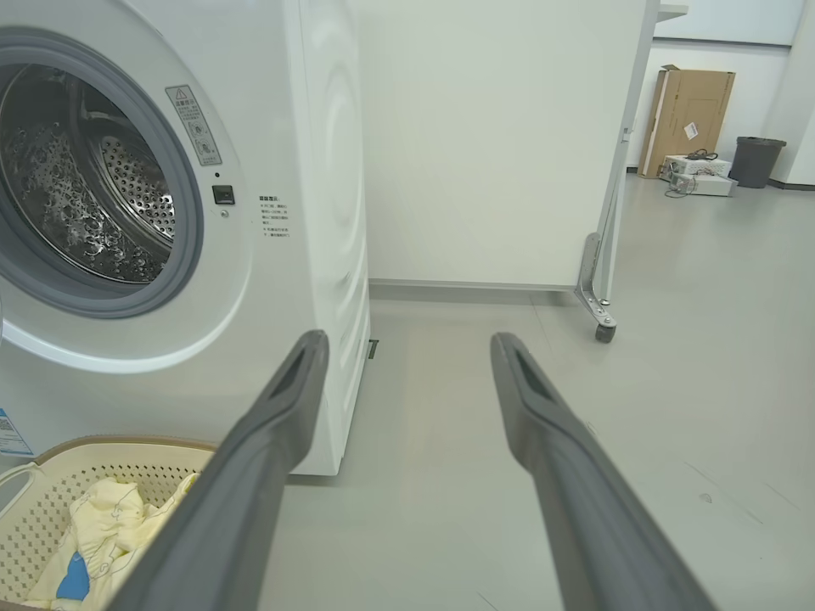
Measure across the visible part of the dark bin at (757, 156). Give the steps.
Actual size: about 28.0 cm
Opposite edges: (750, 187), (762, 138)
Size in pixels = sqrt((762 - 750)^2 + (187 - 138)^2) = 50 px
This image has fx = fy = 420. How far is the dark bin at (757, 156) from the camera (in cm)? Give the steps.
Depth = focal length * actual size / size in pixels = 420 * 28.0 / 50 = 235.2 cm
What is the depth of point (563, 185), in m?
1.03
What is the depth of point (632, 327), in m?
1.13
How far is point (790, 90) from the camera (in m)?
2.37
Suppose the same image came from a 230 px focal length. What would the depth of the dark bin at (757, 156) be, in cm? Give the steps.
Depth = focal length * actual size / size in pixels = 230 * 28.0 / 50 = 128.8 cm
